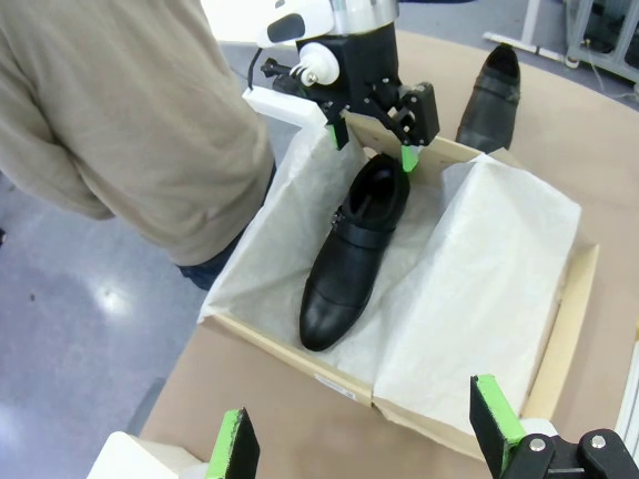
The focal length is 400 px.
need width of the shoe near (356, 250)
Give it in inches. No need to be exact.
My estimate is 3 in.
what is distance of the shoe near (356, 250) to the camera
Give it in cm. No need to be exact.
It's roughly 49 cm from the lens.
